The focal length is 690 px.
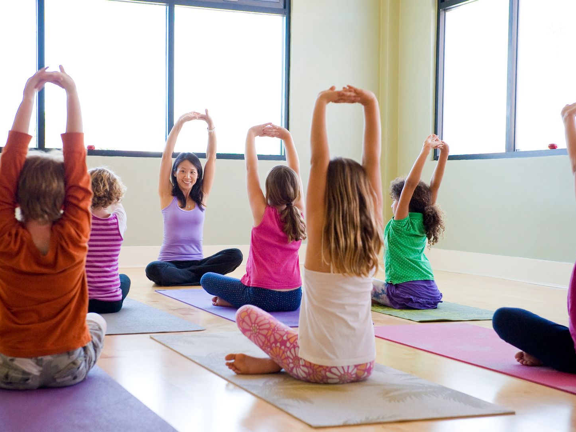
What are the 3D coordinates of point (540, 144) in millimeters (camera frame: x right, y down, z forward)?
(1909, -544, 5258)

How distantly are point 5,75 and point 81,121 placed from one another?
13.3 feet

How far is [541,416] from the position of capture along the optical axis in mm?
1831

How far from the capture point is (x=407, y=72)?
6.61m

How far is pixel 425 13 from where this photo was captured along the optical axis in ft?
20.7

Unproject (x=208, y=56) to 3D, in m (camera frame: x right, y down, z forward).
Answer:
(-0.72, -1.44, 6.21)

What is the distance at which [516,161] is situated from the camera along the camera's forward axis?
17.5ft

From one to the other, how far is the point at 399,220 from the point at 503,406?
5.65ft

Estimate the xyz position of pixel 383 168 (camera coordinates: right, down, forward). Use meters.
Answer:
(0.92, -0.46, 6.71)

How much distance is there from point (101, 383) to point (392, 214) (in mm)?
5008

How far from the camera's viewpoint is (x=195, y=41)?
616 centimetres

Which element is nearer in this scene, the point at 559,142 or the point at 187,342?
the point at 187,342

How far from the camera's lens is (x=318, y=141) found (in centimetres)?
198

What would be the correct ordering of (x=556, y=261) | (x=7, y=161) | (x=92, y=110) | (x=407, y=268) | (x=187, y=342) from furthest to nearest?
(x=92, y=110)
(x=556, y=261)
(x=407, y=268)
(x=187, y=342)
(x=7, y=161)

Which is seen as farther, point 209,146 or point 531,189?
point 531,189

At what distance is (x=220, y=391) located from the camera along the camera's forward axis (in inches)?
78.3

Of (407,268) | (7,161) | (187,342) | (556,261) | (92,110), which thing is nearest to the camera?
(7,161)

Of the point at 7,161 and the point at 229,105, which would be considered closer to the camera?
the point at 7,161

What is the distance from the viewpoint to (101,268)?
3.17 metres

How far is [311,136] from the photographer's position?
1.99m

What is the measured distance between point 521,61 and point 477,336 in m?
3.23

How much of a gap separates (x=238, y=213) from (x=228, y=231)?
0.19 meters

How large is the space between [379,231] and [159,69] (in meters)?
4.48
